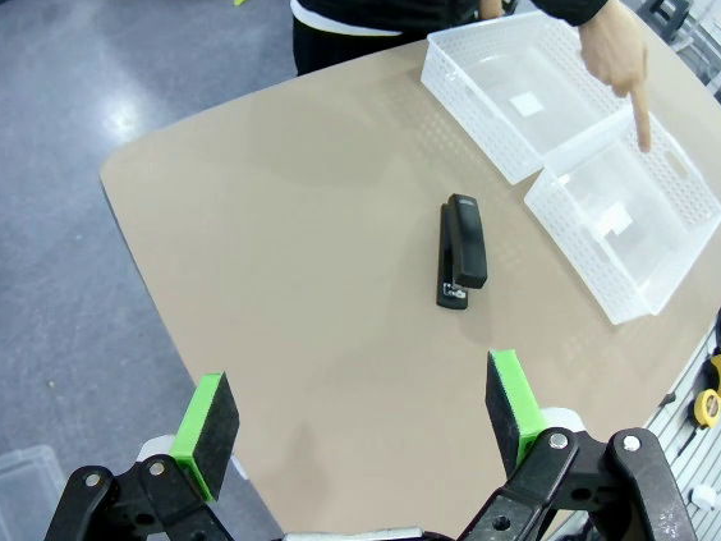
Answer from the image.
Question: What's the z-distance of the black stapler from the camera (centimeters)? Answer in JSON.
Answer: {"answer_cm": 42.6}

Question: How long is the black stapler physically (centimeters)? Answer in JSON.
Answer: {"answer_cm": 11.8}

